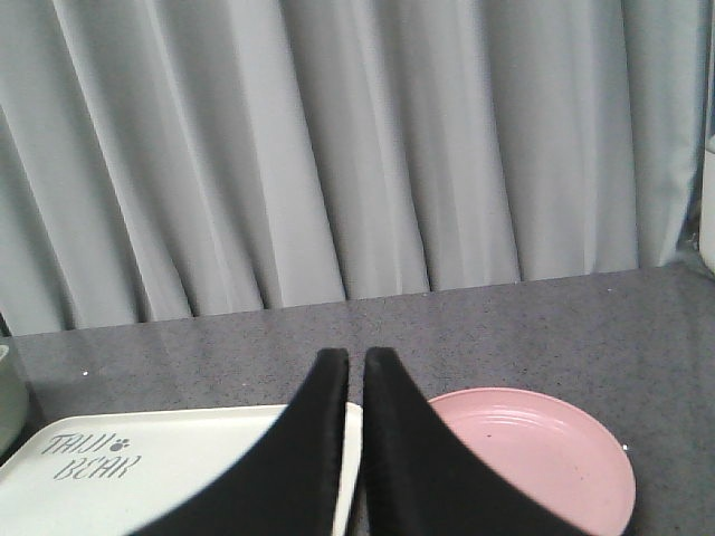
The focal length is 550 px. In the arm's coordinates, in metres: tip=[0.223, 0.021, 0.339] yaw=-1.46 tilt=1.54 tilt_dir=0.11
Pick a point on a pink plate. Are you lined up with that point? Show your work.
Pink plate: at (537, 440)
Going straight down, the gripper lands: below the picture
Gap right in the picture ≈ 0.103 m
Gap up in the picture ≈ 0.278 m
Picture right, in the arm's axes = (cos(yaw), sin(yaw)) = (cos(-1.46), sin(-1.46)) = (0.111, -0.994)
Picture up, in the arm's axes = (-sin(yaw), cos(yaw)) = (0.994, 0.111)
Move = gap right * picture right + gap up * picture up = 0.103 * (0.111, -0.994) + 0.278 * (0.994, 0.111) = (0.288, -0.072) m
Target = tip + move = (0.223, 0.021) + (0.288, -0.072) = (0.511, -0.051) m
Length of the move = sqrt(0.288^2 + (-0.072)^2) = 0.297 m
Lined up (within 0.02 m)? 0.297 >= 0.02, so no
